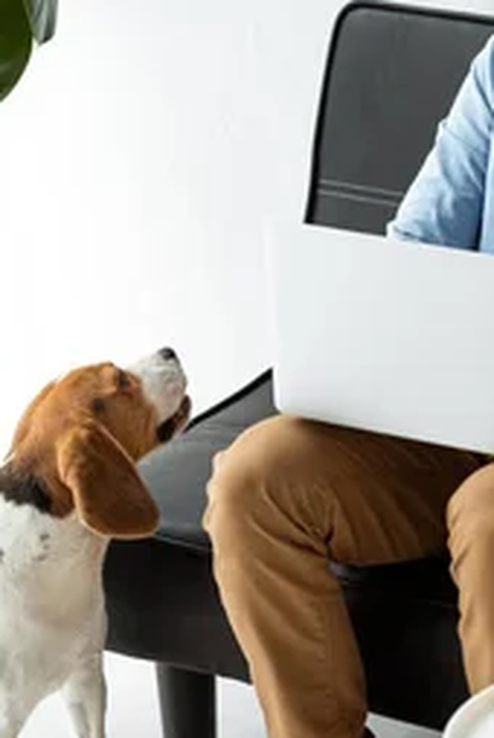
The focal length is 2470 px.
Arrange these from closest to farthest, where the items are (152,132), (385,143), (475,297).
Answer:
(475,297) → (385,143) → (152,132)

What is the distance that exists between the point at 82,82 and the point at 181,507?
1060mm

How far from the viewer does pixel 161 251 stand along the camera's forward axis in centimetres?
357

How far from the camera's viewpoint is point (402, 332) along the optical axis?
2375 millimetres

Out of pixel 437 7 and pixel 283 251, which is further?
pixel 437 7

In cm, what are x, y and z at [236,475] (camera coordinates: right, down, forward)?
(-1, 11, 253)

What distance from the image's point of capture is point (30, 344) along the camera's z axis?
150 inches

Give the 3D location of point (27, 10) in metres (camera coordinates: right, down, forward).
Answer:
(-0.27, -0.44, 3.04)

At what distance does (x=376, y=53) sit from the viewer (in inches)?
117

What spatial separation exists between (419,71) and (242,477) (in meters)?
0.67

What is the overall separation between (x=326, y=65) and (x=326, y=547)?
761 millimetres

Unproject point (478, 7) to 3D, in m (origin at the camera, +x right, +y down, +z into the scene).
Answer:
(0.29, -0.46, 3.14)

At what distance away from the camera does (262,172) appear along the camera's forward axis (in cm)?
341

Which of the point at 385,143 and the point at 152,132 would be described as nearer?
the point at 385,143

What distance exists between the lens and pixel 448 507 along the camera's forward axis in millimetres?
2463

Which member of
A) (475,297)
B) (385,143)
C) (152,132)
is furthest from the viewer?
(152,132)

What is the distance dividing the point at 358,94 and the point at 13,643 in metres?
0.83

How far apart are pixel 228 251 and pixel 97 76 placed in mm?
320

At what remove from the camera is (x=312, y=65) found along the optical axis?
10.9 feet

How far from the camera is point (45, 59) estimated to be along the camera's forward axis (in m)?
3.59

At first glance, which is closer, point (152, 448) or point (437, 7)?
point (152, 448)

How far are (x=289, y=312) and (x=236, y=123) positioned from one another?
1.01 meters

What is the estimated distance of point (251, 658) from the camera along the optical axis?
2530 mm
